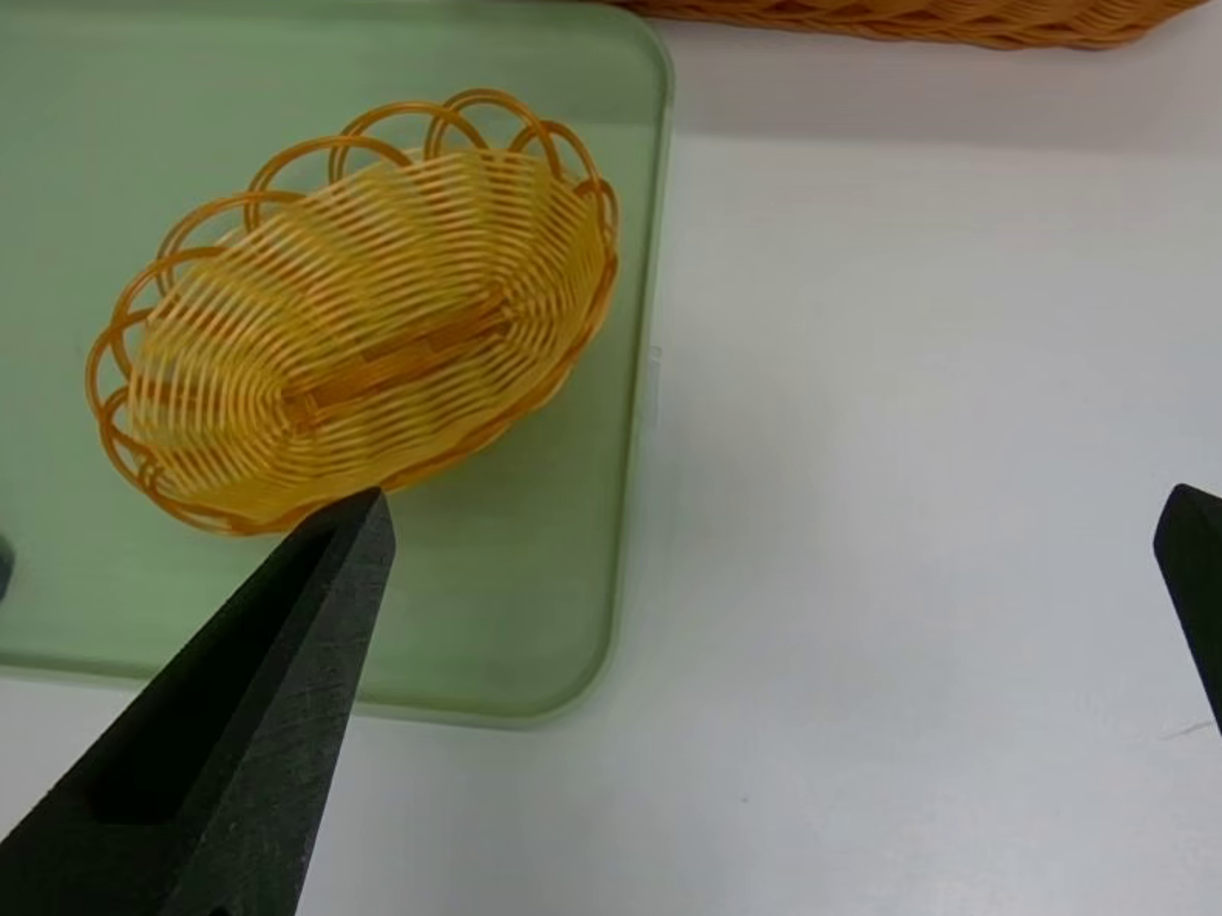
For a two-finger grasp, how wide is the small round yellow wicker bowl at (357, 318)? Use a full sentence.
The span of the small round yellow wicker bowl at (357, 318) from edge to edge is 183 mm.
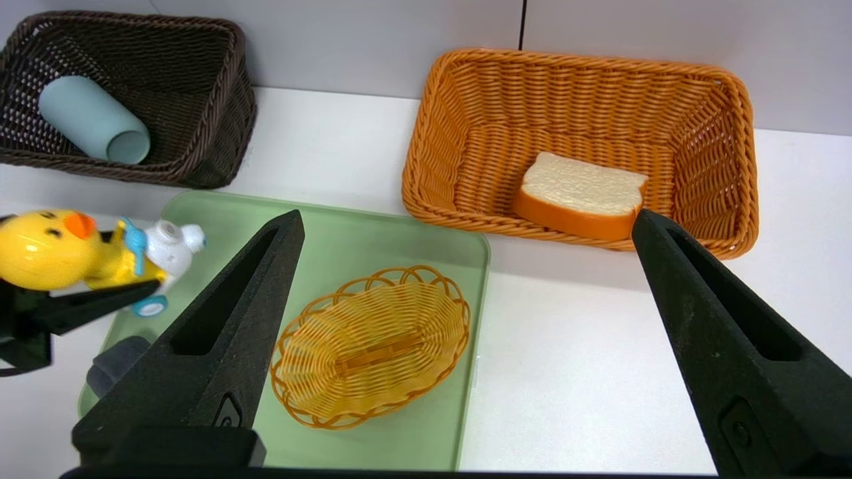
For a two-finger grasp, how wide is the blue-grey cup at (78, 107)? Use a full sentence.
The span of the blue-grey cup at (78, 107) from edge to edge is 67 mm.
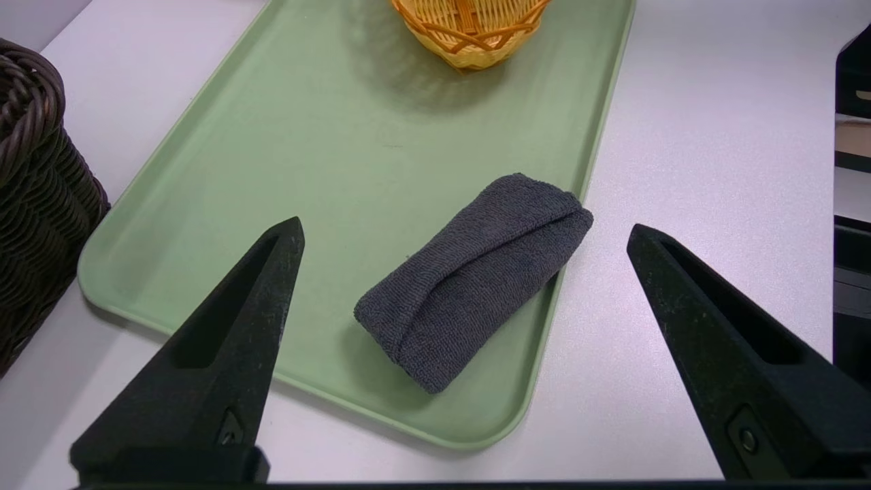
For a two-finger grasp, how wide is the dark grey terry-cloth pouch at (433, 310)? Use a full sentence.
The span of the dark grey terry-cloth pouch at (433, 310) from edge to edge is 51 mm.
